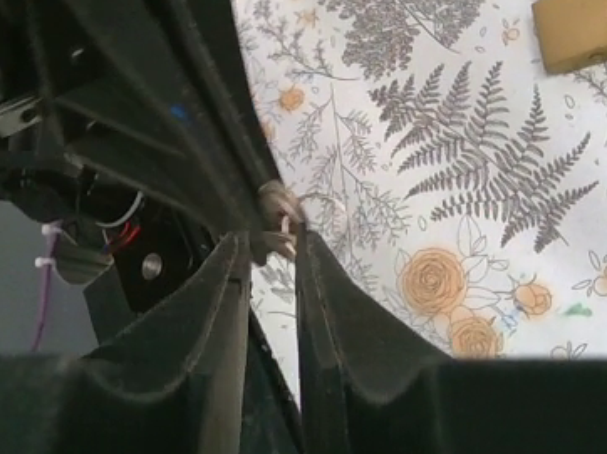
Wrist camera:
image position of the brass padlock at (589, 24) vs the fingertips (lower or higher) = higher
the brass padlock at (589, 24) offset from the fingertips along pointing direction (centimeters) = 21
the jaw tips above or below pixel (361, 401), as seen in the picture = above
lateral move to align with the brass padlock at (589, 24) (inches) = 7 right
